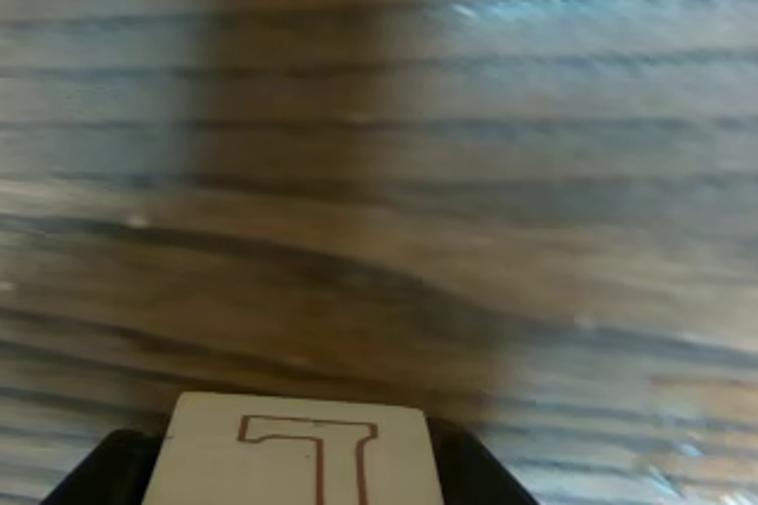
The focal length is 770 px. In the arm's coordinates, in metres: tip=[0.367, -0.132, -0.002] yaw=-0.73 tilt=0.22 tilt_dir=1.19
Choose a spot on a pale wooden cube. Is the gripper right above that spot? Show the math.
Pale wooden cube: at (284, 470)
Where the gripper would land: (268, 454)
Gap right in the picture ≈ 0.003 m
Gap up in the picture ≈ 0.008 m (as if seen from straight overhead; perspective puts the point's pixel below the landing spot)
Picture right, in the arm's axes = (cos(yaw), sin(yaw)) = (cos(-0.73), sin(-0.73)) = (0.745, -0.667)
Picture up, in the arm's axes = (-sin(yaw), cos(yaw)) = (0.667, 0.745)
Move = gap right × picture right + gap up × picture up = 0.003 × (0.745, -0.667) + 0.008 × (0.667, 0.745) = (0.008, 0.004) m
Target = tip + move = (0.367, -0.132) + (0.008, 0.004) = (0.375, -0.128) m
Distance to move = √(0.008² + 0.004²) = 0.009 m
Lined up (within 0.02 m)? 0.009 < 0.02, so yes
